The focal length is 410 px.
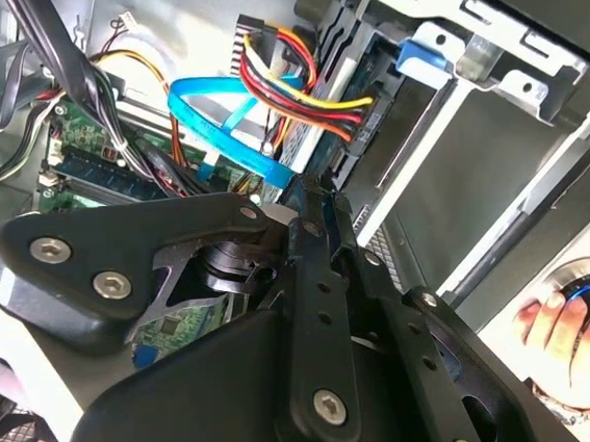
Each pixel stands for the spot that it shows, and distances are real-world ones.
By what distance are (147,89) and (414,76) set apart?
212 mm

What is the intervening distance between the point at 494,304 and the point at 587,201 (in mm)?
54

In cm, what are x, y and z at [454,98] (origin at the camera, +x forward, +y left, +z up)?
(14.7, -5.6, 4.3)

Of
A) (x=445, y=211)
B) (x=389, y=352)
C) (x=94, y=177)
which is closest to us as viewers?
(x=389, y=352)

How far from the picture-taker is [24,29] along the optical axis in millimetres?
169

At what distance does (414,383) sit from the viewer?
7.6 cm

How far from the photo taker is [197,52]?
0.282m

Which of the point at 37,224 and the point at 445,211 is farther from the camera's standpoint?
the point at 445,211

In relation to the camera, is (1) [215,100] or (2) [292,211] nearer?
(2) [292,211]

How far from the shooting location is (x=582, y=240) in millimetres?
376

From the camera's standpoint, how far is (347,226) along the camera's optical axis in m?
0.138

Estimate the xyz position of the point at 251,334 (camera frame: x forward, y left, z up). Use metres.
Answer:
(0.078, 0.008, -0.022)

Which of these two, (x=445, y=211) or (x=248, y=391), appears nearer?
(x=248, y=391)

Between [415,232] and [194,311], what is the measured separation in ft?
0.751

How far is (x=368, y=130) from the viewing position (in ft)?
0.475

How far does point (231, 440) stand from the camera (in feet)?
0.189

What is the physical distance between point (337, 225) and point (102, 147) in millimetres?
228

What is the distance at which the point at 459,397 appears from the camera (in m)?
0.078

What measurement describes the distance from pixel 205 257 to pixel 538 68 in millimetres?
116

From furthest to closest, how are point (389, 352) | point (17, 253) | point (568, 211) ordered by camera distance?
point (568, 211)
point (389, 352)
point (17, 253)

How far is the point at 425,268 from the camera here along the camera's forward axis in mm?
241

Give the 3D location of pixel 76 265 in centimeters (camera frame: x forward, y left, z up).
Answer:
(6.9, 3.7, -0.8)
